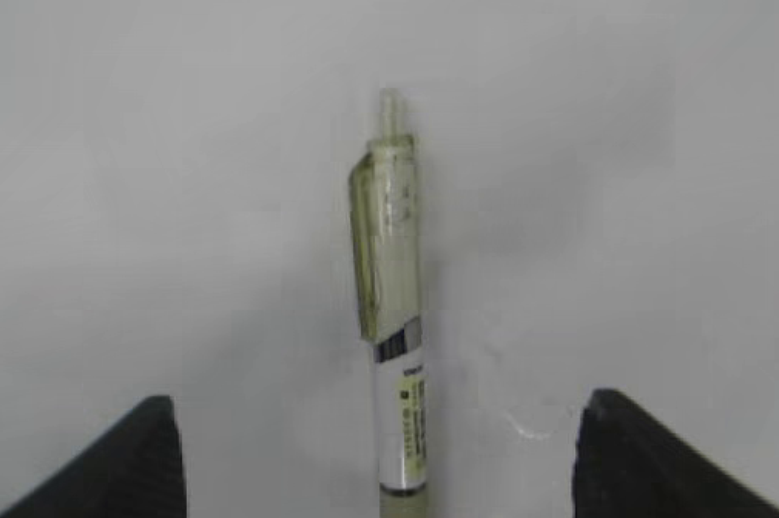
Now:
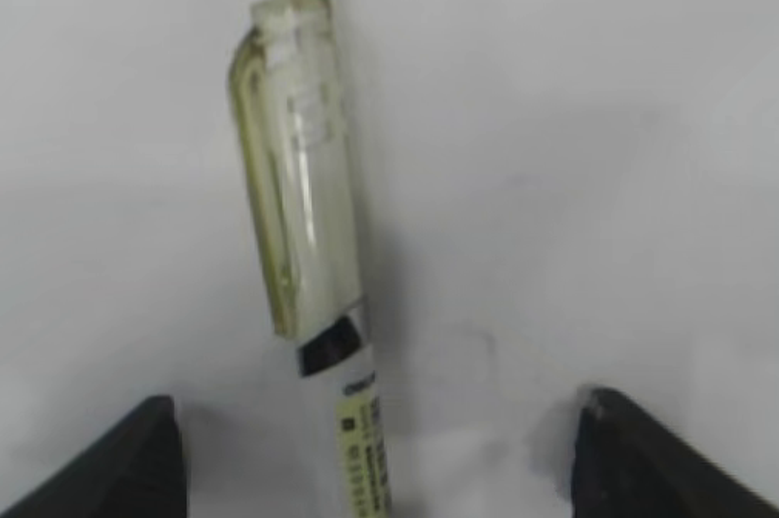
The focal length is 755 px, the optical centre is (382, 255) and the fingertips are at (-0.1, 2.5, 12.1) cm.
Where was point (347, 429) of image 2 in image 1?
[403, 397]
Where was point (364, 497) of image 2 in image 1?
[411, 443]
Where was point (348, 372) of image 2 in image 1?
[407, 361]
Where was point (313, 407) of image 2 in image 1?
[383, 382]
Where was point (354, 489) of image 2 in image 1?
[404, 437]
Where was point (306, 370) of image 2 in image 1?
[380, 359]
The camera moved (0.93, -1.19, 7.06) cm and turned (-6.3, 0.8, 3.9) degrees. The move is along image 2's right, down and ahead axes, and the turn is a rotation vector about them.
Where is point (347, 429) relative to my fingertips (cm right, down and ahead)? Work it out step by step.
Same point in image 1: (403, 397)
Lens distortion: small
With the camera's turn undone = (403, 397) rotated by (6.3, -0.8, -3.9) degrees = (399, 311)
Parallax in y = 311 - 429 = -118 px
Pixels from centre = 311 - 255 = 56 px
Depth = (focal length * move down - pixels from centre * move ahead) / parallax = (755 * (-1.19) - 56 * 7.06) / (-118) = (-898.45 - 395.36) / (-118) = -1293.81 / (-118) = 11.0 cm
Right of the camera = (x - centre x) * depth / focal length = (347 - 382) * 11.0 / 755 = -0.5 cm
Down from the camera = (y - centre y) * depth / focal length = (429 - 255) * 11.0 / 755 = 2.5 cm
From the fingertips = (right, down, depth) - fingertips = (-0.5, 2.5, 11.0) - (-0.1, 2.5, 12.1) = (-0.4, 0.0, -1.1) cm
Would the fingertips close on that exact spot? yes
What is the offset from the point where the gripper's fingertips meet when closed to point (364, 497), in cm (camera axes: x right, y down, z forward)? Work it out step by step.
Same point in image 1: (411, 443)
Lens distortion: small
With the camera's turn undone = (411, 443) rotated by (6.3, -0.8, -3.9) degrees = (410, 355)
Parallax in y = 355 - 497 = -142 px
Pixels from centre = 355 - 255 = 100 px
Depth = (focal length * move down - pixels from centre * move ahead) / parallax = (755 * (-1.19) - 100 * 7.06) / (-142) = (-898.45 - 706) / (-142) = -1604.45 / (-142) = 11.3 cm
Right of the camera = (x - centre x) * depth / focal length = (364 - 382) * 11.3 / 755 = -0.3 cm
Down from the camera = (y - centre y) * depth / focal length = (497 - 255) * 11.3 / 755 = 3.6 cm
From the fingertips = (right, down, depth) - fingertips = (-0.3, 3.6, 11.3) - (-0.1, 2.5, 12.1) = (-0.2, 1.1, -0.8) cm
Would the fingertips close on that exact spot? yes
